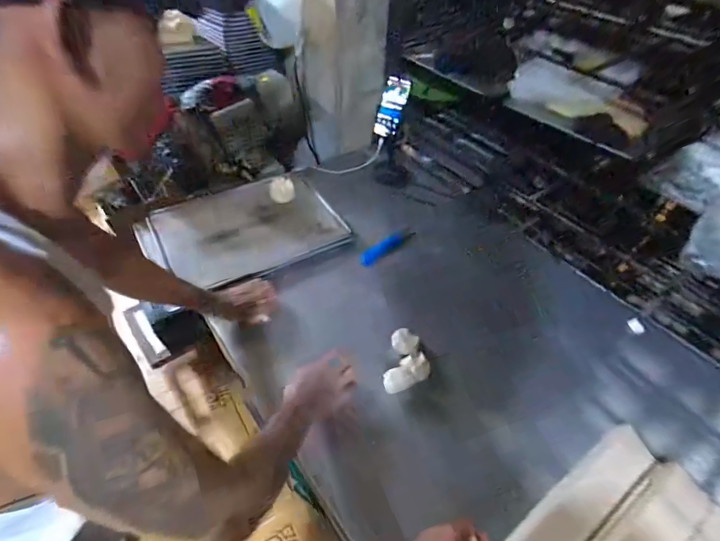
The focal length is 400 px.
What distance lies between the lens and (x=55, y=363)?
250mm

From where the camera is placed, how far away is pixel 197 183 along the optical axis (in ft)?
3.955

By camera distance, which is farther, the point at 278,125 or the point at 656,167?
the point at 278,125

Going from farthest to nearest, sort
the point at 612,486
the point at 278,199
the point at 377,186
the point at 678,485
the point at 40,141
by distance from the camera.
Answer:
the point at 377,186 → the point at 278,199 → the point at 612,486 → the point at 678,485 → the point at 40,141

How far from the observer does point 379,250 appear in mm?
1046

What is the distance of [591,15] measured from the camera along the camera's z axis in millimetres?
1329

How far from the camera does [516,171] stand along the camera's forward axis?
1193 mm

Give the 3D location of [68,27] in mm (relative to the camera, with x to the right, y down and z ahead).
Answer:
(-199, -165, 271)

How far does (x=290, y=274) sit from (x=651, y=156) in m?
0.881

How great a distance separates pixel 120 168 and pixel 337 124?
710 mm

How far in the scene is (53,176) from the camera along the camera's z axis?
322 millimetres

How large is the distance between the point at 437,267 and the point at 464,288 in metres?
0.089

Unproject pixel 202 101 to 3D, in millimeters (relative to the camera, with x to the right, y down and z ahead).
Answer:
(-443, -476, 1116)

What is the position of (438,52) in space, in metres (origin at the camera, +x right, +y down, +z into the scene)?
(0.241, -0.667, 1.210)

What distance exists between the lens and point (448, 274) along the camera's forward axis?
1.001 metres

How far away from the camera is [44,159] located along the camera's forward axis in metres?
0.312

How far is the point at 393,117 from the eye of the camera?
1097mm

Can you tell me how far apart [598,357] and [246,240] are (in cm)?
89.5

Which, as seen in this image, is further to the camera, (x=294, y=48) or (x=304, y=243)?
(x=294, y=48)

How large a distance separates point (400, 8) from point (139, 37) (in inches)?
44.48

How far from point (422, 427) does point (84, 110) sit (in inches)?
28.06

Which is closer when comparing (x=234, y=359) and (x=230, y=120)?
(x=234, y=359)

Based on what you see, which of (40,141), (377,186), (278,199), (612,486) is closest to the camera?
(40,141)
